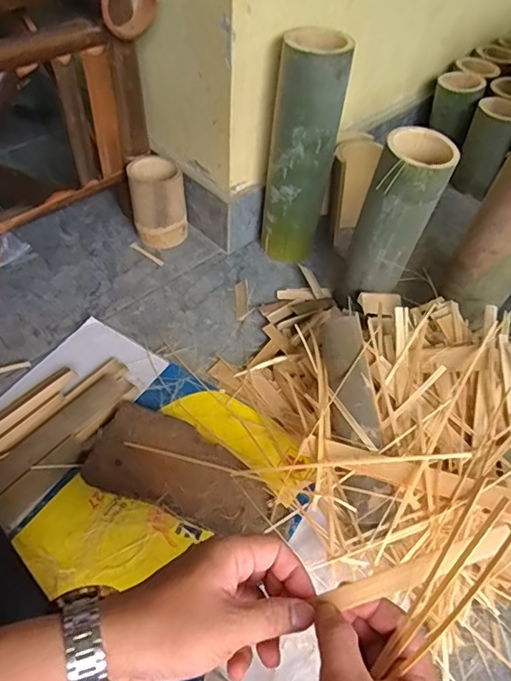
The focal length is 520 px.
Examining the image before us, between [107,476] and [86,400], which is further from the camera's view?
[86,400]

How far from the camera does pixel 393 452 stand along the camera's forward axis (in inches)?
22.69

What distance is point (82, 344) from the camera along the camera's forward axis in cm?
72.2

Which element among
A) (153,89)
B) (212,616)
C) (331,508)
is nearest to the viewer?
(212,616)

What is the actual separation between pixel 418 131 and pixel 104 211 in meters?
0.555

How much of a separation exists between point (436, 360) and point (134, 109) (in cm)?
56.7

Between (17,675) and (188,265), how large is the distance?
2.126 ft

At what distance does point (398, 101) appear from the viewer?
1.006 meters

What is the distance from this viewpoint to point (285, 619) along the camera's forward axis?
0.334 m

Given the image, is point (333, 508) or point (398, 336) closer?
point (333, 508)

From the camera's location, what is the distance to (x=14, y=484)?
567 mm

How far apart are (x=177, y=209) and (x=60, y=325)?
0.847ft

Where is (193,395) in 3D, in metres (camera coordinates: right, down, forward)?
(-0.082, 0.072, 0.680)

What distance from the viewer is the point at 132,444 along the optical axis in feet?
1.959

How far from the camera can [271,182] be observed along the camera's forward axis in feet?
2.569

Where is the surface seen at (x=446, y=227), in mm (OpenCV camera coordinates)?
(379, -224, 1026)

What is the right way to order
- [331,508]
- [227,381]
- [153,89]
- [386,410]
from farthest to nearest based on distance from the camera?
[153,89] → [227,381] → [386,410] → [331,508]

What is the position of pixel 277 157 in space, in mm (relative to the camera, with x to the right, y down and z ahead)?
(31, -263, 743)

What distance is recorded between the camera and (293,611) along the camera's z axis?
0.339 m

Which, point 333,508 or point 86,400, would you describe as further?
point 86,400

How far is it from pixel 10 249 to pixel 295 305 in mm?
461

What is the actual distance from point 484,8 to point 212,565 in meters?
1.185

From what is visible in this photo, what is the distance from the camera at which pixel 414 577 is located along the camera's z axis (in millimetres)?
331
